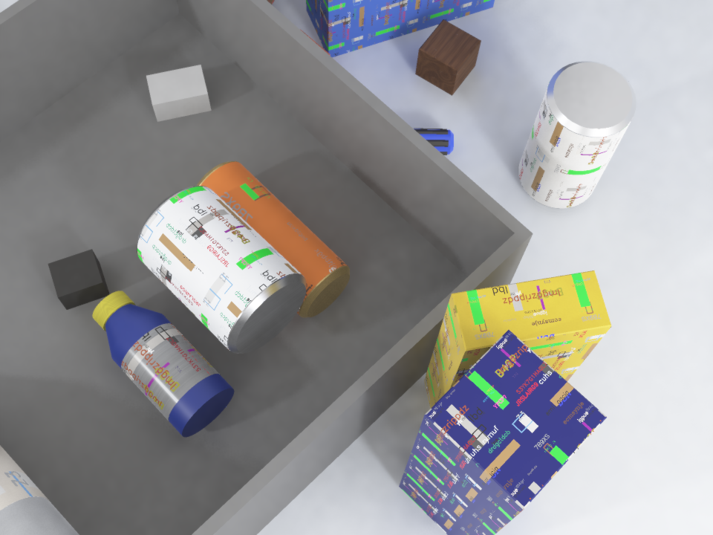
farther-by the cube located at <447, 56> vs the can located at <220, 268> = 16 centimeters
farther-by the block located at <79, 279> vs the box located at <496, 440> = 22 centimeters
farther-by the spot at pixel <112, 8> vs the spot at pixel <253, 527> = 14 centimeters
